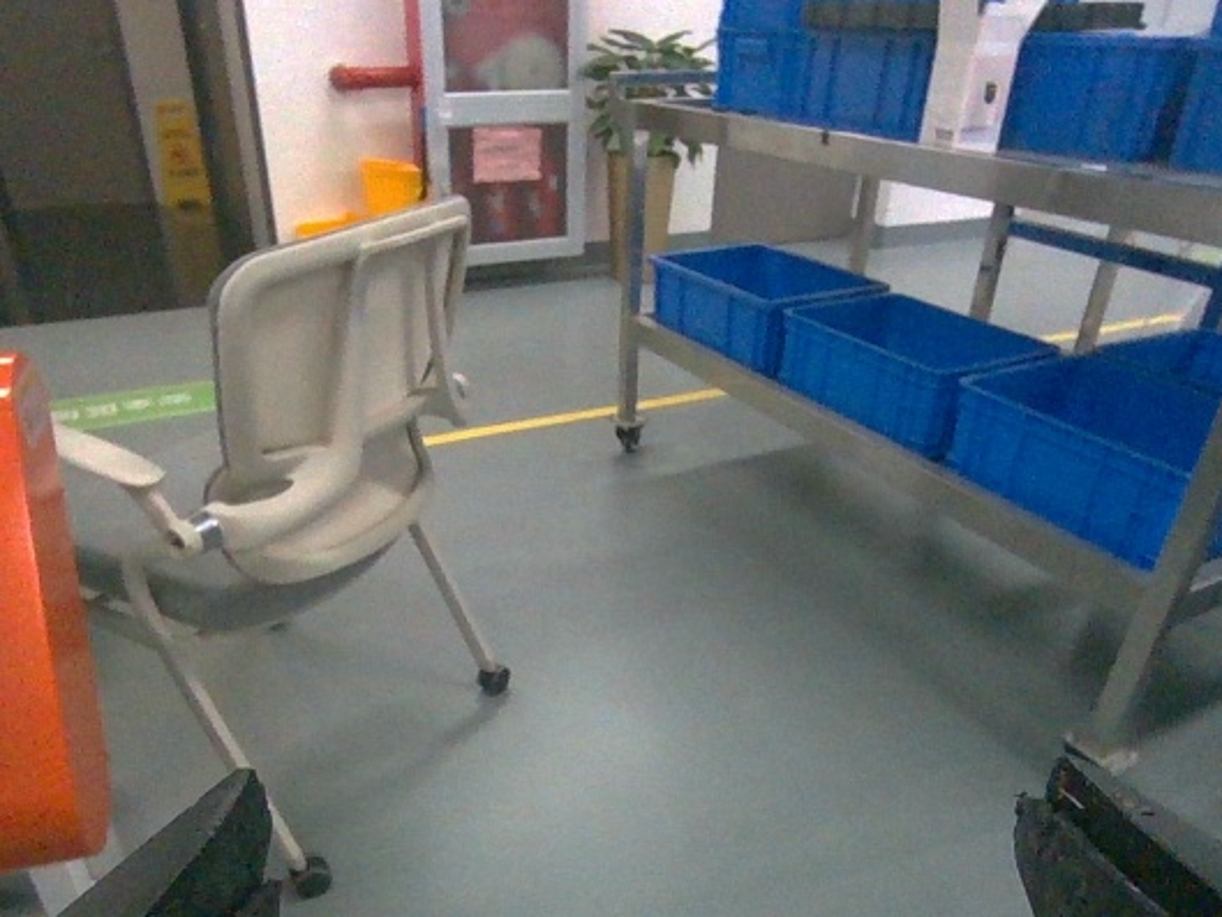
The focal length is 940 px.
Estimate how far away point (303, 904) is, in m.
1.302
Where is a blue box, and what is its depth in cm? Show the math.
Location: (1096, 95)
Opposite edges: (1013, 84), (1176, 103)
Span in the image = √((1176 - 1013)² + (103 - 84)²) = 164 px
Actual span ≈ 24.7 cm
Distance = focal length × actual span / span in the image = 940 × 24.7 / 164 = 141.6 cm
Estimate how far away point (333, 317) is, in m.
1.029
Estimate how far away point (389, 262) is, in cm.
106.3
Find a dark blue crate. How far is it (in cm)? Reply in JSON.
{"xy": [885, 361], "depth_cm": 168.6}
